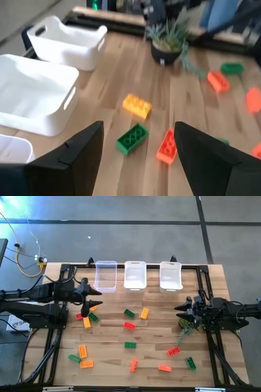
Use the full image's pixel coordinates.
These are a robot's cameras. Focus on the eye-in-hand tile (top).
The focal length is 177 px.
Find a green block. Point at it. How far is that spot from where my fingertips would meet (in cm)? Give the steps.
Where the fingertips would meet: pixel (142, 130), depth ≈ 11.0 cm
Green block: pixel (132, 138), depth ≈ 35.7 cm
Forward = object depth - fingertip depth = 35.7 - 11.0 = 24.7 cm
Right of the fingertips ≈ 0.2 cm
Down from the fingertips ≈ 5.9 cm
Total distance = sqrt(forward^2 + right^2 + down^2) = sqrt(24.7^2 + 0.2^2 + 5.9^2) = 25.4 cm
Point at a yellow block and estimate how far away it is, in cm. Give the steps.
Position in the image: (136, 105)
Opposite edges: (123, 99), (150, 112)
Apparent span = sqrt((150 - 123)^2 + (112 - 99)^2) = 30 px
True span ≈ 7.0 cm
Depth = focal length * true span / apparent span = 177 * 7.0 / 30 = 41.3 cm
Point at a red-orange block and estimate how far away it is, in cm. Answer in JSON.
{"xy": [167, 146], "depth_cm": 34.7}
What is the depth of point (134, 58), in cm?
58.2
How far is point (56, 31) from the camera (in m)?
0.579
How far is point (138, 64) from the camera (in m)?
0.562
